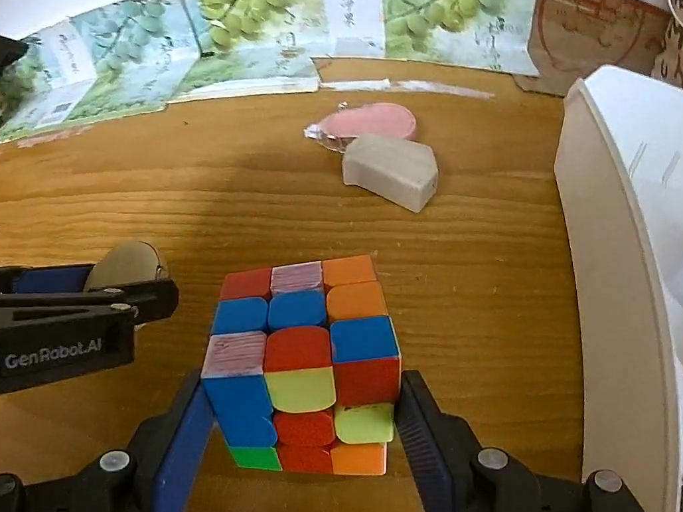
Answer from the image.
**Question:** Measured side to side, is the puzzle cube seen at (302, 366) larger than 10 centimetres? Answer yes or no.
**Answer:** no

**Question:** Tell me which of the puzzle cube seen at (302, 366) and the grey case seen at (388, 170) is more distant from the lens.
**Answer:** grey case

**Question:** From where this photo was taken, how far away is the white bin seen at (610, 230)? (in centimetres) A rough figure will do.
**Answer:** 16

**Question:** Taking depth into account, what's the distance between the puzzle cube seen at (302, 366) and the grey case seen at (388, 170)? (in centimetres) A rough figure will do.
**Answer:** 17

